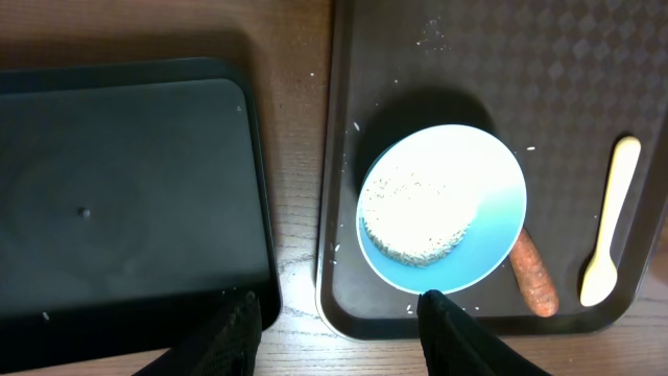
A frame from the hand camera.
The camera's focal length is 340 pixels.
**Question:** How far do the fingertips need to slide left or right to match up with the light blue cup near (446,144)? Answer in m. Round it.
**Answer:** About 0.08 m to the right.

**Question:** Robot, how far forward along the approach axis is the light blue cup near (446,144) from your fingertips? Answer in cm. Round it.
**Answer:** Looks like 16 cm.

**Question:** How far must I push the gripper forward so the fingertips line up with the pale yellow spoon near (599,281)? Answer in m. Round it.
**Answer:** Something like 0.17 m.

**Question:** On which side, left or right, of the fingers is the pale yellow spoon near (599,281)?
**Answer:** It's right for the pale yellow spoon near (599,281).

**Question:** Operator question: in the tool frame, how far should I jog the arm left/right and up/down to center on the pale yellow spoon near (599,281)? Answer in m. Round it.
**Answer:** It's 0.24 m to the right and 0.14 m down in the gripper's frame.

